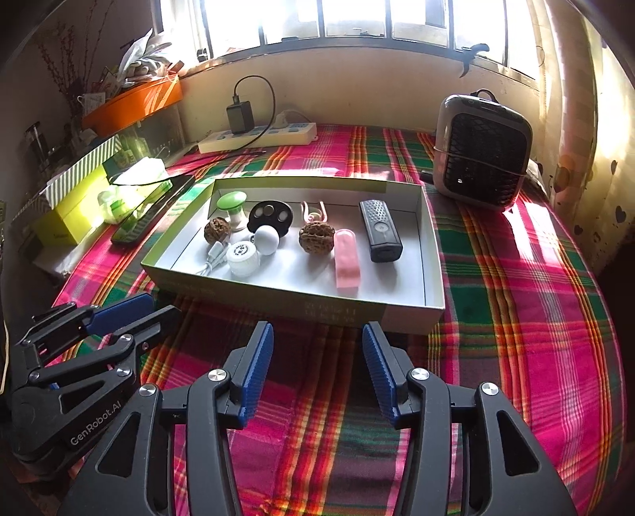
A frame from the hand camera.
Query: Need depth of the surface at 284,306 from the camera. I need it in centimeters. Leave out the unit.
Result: 16.2
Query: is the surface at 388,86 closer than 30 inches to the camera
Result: yes
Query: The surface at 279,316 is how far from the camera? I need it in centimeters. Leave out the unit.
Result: 17.3
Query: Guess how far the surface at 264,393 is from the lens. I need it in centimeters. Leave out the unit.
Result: 14.0
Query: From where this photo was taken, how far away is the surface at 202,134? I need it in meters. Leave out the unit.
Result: 0.544
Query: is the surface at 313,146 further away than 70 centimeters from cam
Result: no
